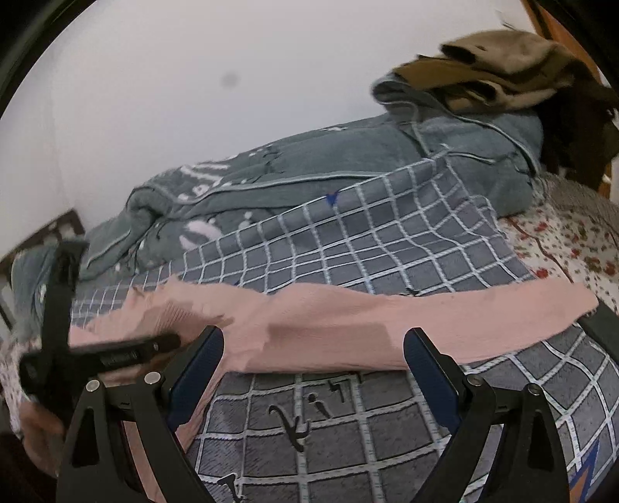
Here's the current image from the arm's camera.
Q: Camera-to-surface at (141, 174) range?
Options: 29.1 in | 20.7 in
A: 29.1 in
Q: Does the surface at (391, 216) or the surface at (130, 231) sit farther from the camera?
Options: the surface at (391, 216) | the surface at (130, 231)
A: the surface at (130, 231)
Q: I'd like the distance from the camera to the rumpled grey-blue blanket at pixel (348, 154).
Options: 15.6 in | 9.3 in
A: 15.6 in
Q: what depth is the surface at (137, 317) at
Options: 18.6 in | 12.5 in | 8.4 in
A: 12.5 in
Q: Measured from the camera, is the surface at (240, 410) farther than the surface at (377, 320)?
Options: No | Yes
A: No
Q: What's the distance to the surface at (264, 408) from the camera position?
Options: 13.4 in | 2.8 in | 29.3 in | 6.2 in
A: 6.2 in
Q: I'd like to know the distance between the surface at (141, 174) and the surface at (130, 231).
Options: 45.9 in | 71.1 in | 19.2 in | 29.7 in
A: 19.2 in
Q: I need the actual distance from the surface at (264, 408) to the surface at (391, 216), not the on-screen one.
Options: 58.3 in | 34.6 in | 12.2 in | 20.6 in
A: 12.2 in
